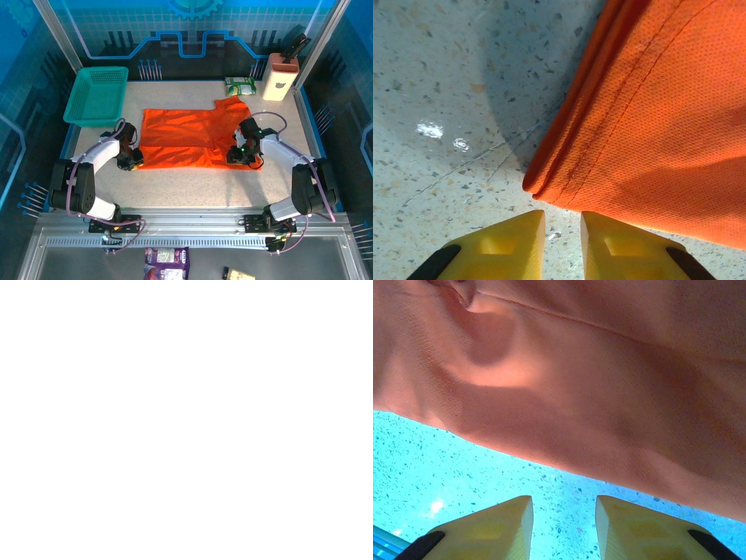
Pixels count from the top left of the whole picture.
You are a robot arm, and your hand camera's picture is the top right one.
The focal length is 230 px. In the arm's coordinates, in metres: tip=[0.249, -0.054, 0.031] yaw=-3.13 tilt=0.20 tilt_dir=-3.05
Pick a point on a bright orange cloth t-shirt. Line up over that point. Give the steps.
Bright orange cloth t-shirt: at (664, 117)
Where the gripper would land: (557, 203)
Gap right in the image: about 0.049 m
Gap up in the image: about 0.037 m
Image right, in the arm's axes = (cos(yaw), sin(yaw)) = (cos(-3.13), sin(-3.13)) = (-1.000, -0.012)
Image up, in the arm's axes = (-sin(yaw), cos(yaw)) = (0.012, -1.000)
Move = gap right * image right + gap up * image up = 0.049 * (-1.000, -0.012) + 0.037 * (0.012, -1.000) = (-0.049, -0.038) m
New position = tip + move = (0.249, -0.054) + (-0.049, -0.038) = (0.200, -0.092) m
Distance to move = sqrt((-0.049)^2 + (-0.038)^2) = 0.062 m
Lined up before moving (within 0.02 m)? 0.062 >= 0.02, so no
